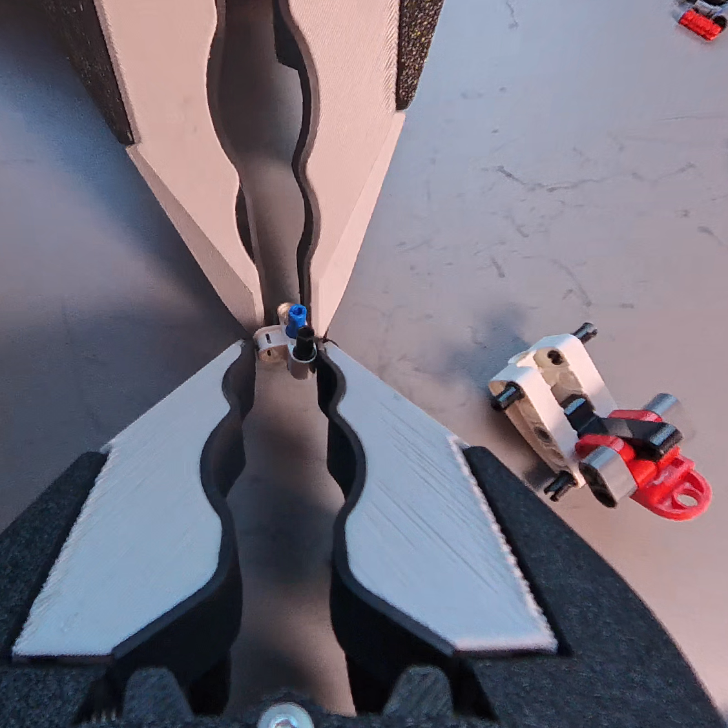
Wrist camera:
Depth check: which is nearer the camera, pixel <274, 346> or pixel <284, 146>?
Pixel <274, 346>
So how far is pixel <350, 110> from pixel <274, 346>?
Around 6.0 cm
What's the straight distance from pixel <372, 691> over to pixel <434, 53>?
Around 21.9 cm
Say which is more distant from the camera: pixel <372, 691> or pixel <434, 53>.
Pixel <434, 53>
What is the distance between the camera and pixel <350, 110>?
Around 12.6 cm
